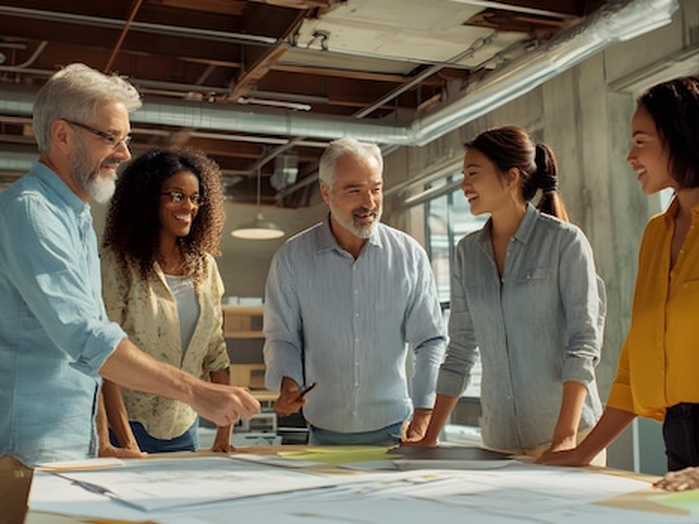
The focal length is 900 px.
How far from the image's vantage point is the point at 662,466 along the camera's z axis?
5.43 meters

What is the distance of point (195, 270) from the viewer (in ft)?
8.54

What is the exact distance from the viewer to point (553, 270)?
2093mm

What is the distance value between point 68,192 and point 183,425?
0.86 meters

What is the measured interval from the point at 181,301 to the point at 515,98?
4.57 m

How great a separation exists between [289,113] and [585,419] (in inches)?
201

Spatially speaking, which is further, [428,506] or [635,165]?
[635,165]

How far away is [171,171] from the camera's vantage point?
2.62 meters

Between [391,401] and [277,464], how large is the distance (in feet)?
2.79

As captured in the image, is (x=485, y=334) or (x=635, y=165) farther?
(x=485, y=334)

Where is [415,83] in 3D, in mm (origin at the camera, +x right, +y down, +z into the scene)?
(526, -1430, 7221)

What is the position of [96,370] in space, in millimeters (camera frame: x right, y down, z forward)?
(-452, 194, 1620)

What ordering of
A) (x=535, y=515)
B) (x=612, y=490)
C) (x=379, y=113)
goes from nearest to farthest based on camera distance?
(x=535, y=515)
(x=612, y=490)
(x=379, y=113)

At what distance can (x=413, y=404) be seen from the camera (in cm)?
248

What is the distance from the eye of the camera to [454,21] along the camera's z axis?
5.79 metres

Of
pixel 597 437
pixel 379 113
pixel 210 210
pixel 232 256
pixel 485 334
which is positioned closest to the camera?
pixel 597 437

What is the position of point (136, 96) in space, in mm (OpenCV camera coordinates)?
(-472, -368, 2014)

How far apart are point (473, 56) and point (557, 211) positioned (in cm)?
444

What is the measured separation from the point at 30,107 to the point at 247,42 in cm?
156

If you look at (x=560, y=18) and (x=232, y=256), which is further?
(x=232, y=256)

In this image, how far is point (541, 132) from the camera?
21.6 feet

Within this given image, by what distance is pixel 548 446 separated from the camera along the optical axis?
82.7 inches

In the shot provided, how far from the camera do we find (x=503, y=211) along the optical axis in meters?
2.25
